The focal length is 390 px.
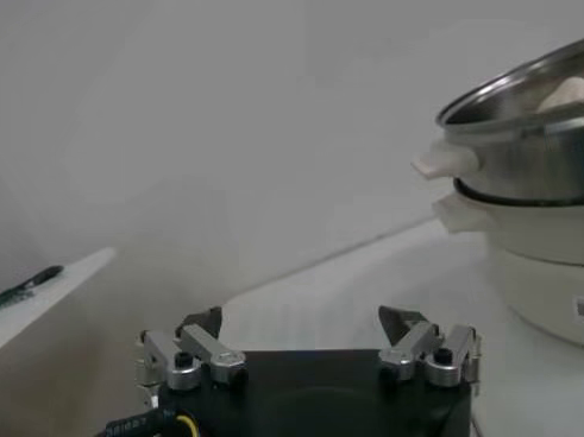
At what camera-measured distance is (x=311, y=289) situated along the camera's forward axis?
0.69m

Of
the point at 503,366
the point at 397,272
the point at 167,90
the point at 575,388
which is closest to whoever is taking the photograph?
the point at 575,388

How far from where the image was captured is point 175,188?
0.72m

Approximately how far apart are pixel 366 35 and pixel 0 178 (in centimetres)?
70.8

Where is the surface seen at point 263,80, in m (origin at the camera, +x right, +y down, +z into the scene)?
(-0.049, -0.234, 0.666)

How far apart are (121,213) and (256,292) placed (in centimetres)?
30.0

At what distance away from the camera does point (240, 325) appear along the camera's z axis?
0.67 metres

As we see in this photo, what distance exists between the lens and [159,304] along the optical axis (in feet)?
2.64

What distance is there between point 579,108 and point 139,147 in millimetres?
638

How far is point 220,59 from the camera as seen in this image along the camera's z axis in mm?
655

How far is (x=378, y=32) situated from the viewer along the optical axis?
64.5 centimetres

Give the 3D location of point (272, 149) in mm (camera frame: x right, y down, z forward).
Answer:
(-35, -123, 702)

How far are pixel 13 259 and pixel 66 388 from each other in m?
0.33

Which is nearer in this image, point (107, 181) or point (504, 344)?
point (504, 344)

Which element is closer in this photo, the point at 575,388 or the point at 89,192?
the point at 575,388

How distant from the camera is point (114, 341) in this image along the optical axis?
0.83 meters

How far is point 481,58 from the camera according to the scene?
0.66m

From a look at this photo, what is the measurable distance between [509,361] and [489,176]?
0.571 ft

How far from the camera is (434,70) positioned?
0.66m

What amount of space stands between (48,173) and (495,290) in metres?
0.75

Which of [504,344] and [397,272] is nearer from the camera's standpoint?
[504,344]

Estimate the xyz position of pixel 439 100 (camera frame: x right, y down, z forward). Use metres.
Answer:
(0.250, -0.201, 0.678)

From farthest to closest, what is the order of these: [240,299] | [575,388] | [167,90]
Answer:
[240,299], [167,90], [575,388]
